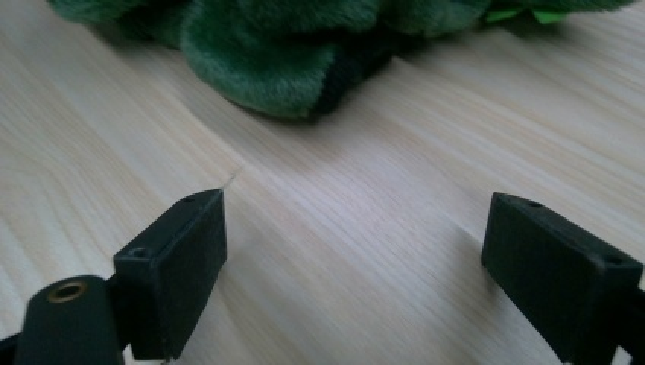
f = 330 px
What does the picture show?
A black two-fingered gripper is open above a pale wood-grain surface, with something green and fuzzy at the top edge.
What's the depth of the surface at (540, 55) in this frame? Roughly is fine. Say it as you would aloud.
Six inches.
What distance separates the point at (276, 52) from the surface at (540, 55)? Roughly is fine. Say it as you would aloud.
Five inches.
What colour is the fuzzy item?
It is dark green.
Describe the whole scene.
Two black gripper fingers reach in from the lower left and lower right over a light wood-grain surface. A dark green, plush-looking item lies along the top edge, with a bit of brighter green near the top right. The surface between the fingers is empty.
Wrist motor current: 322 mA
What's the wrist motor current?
The wrist motor current is 322 mA.
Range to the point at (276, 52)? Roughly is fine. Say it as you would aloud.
Five inches.
